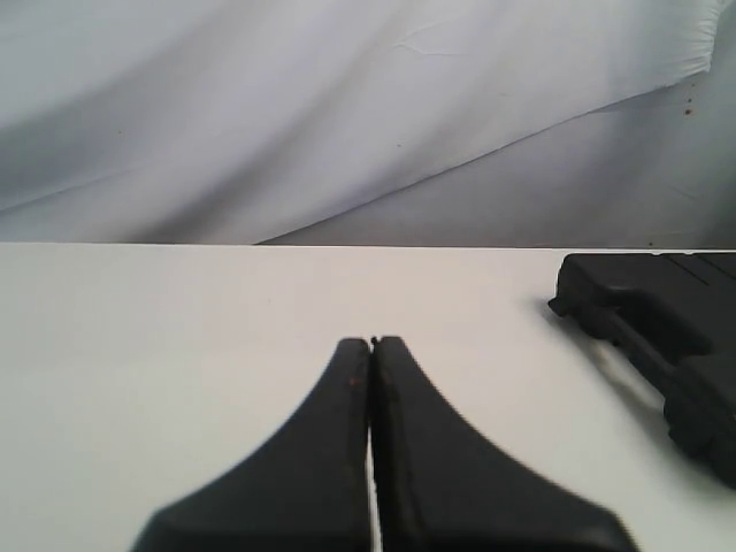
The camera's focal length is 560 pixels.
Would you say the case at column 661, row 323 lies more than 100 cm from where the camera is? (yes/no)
no

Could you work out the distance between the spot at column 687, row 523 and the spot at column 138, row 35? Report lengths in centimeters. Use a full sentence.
The vector from the spot at column 687, row 523 to the spot at column 138, row 35 has a length of 83.1 cm.

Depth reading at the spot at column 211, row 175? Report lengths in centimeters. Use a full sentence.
The estimated depth of the spot at column 211, row 175 from the camera is 90.5 cm.

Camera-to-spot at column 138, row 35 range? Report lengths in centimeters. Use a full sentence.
Along the camera's viewing axis, the spot at column 138, row 35 is 80.1 cm out.

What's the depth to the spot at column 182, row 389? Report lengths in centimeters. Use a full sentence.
The depth of the spot at column 182, row 389 is 44.7 cm.

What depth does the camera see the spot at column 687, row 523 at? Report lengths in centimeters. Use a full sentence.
Relative to the camera, the spot at column 687, row 523 sits at a depth of 35.3 cm.

